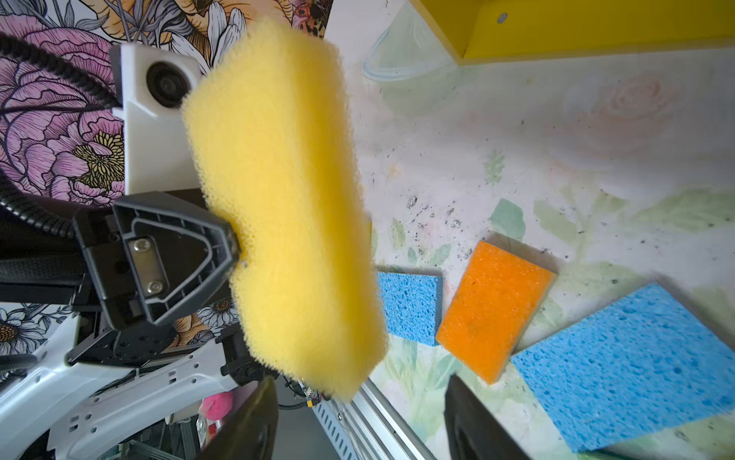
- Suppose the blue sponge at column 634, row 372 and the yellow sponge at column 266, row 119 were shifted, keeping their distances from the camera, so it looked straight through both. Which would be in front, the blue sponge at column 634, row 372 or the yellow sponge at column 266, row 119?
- the yellow sponge
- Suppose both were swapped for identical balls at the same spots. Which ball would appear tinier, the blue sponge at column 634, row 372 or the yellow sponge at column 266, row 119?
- the blue sponge
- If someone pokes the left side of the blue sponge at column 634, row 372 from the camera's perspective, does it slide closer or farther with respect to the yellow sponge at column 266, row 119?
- farther
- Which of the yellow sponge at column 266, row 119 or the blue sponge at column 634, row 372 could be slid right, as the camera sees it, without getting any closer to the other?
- the blue sponge
